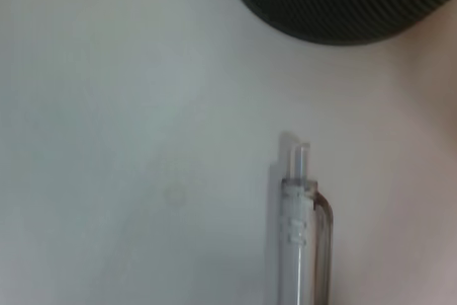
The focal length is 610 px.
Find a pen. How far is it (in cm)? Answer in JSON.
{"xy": [305, 211], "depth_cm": 19.0}
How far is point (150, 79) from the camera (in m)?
0.199
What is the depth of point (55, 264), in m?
0.195
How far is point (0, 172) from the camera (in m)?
0.199
